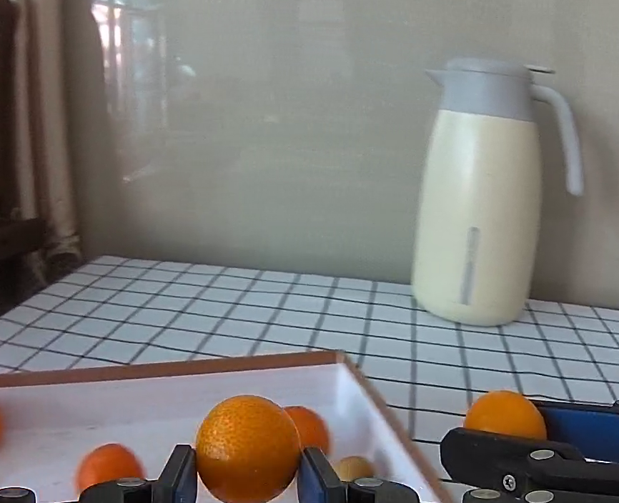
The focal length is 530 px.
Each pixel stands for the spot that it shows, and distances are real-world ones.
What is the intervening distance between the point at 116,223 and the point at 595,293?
67.8cm

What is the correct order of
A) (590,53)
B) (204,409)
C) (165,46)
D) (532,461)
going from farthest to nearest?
1. (165,46)
2. (590,53)
3. (204,409)
4. (532,461)

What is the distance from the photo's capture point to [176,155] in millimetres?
709

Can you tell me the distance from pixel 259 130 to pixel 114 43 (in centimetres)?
24.7

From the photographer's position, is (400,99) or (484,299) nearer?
(484,299)

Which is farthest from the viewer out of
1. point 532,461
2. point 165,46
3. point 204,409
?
point 165,46

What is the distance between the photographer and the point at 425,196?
554mm

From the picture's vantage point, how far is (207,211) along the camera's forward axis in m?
0.720

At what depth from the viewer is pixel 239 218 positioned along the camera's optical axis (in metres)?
0.714

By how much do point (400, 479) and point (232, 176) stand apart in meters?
0.506

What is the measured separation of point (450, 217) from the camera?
20.76 inches

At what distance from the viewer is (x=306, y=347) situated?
481mm

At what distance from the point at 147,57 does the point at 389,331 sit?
18.98 inches

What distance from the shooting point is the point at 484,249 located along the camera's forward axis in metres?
0.518

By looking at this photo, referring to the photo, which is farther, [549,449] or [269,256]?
[269,256]

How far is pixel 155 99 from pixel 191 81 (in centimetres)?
5.7

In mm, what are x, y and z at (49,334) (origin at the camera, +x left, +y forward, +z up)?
(254, 476, -77)

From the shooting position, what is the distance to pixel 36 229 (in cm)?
66.6

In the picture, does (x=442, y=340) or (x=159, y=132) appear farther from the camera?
(x=159, y=132)

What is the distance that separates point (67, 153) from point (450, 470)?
709 millimetres

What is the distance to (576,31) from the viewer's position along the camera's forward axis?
0.572 meters

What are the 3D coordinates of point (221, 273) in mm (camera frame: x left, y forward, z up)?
(110, 665, -27)

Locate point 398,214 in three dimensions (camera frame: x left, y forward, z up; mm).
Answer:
(-113, 673, 48)
